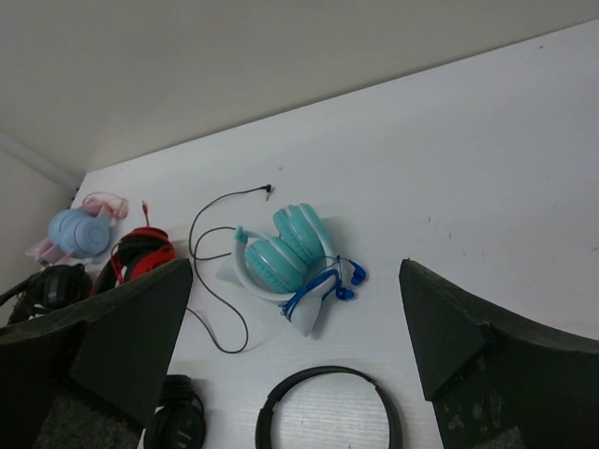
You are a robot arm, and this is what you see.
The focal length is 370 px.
Taking the headphones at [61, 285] as reference, the black headset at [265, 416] appears on the right side in the photo.
Horizontal move in the image needed to bring the earcup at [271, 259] to the headphones: left.
Considering only the image's vertical axis, the way the headphones lies from the black headset is up.
Looking at the image, the earcup is positioned relative to the black headset in this vertical direction: up.
Pushing the black headset to the headphones moves it, in depth from the camera, farther
